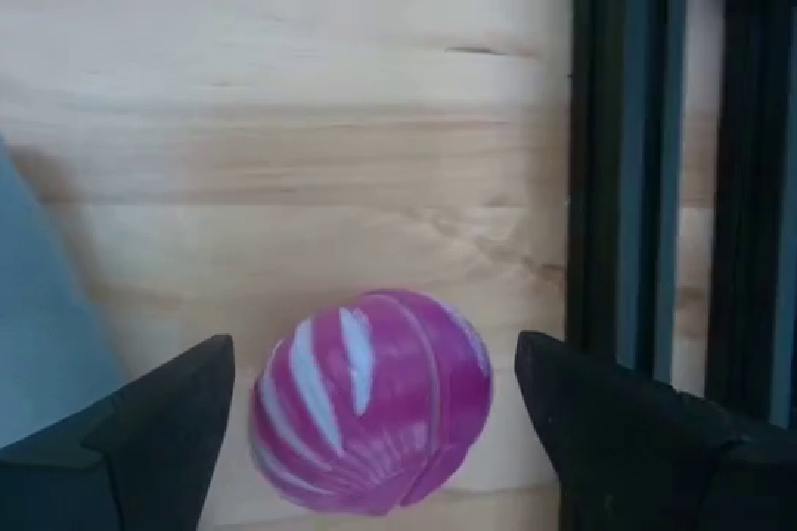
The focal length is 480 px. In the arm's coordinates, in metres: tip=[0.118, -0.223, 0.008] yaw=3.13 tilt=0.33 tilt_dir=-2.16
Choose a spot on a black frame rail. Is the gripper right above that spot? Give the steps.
Black frame rail: pixel (617, 162)
Where the gripper would land: (377, 349)
Gap right in the picture ≈ 0.067 m
Gap up in the picture ≈ 0.046 m
Picture right, in the arm's axes = (cos(yaw), sin(yaw)) = (cos(3.13), sin(3.13)) = (-1.000, 0.012)
Picture up, in the arm's axes = (-sin(yaw), cos(yaw)) = (-0.012, -1.000)
Move = gap right · picture right + gap up · picture up = 0.067 · (-1.000, 0.012) + 0.046 · (-0.012, -1.000) = (-0.068, -0.045) m
Goal = tip + move = (0.118, -0.223) + (-0.068, -0.045) = (0.050, -0.268) m
Length of the move = √((-0.068)² + (-0.045)²) = 0.082 m
Lined up (within 0.02 m)? 0.082 ≥ 0.02, so no
